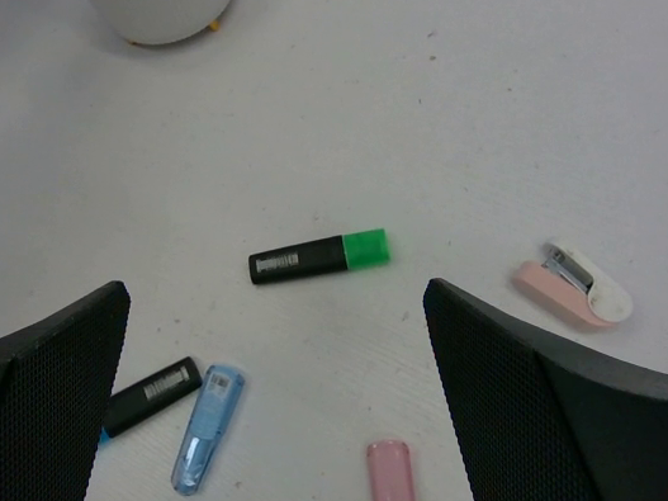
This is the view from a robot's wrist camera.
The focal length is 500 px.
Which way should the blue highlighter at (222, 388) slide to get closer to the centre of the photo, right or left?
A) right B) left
A

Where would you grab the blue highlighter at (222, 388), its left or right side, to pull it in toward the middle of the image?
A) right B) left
A

